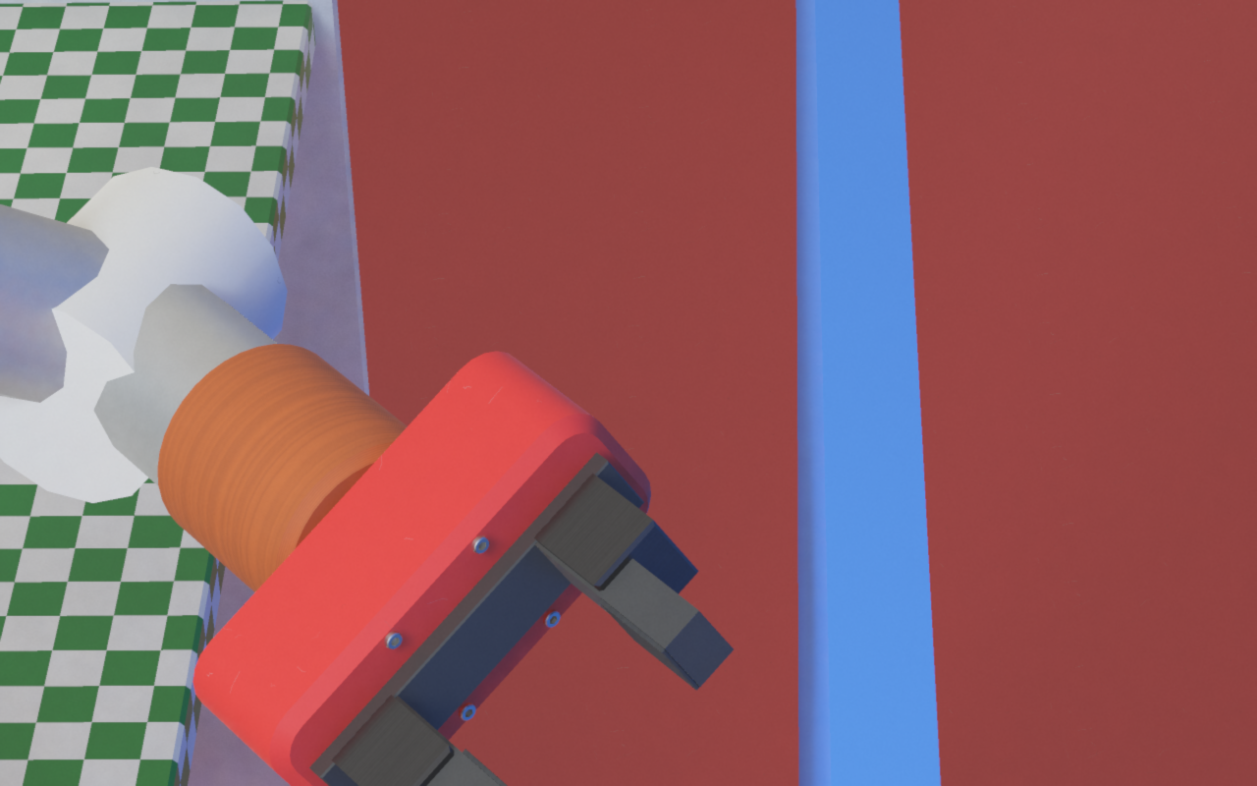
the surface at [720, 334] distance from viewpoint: 3.00 m
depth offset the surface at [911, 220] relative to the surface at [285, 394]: 2.01 m
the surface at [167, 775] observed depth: 1.53 m
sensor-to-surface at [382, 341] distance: 3.01 m
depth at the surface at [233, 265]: 1.18 m
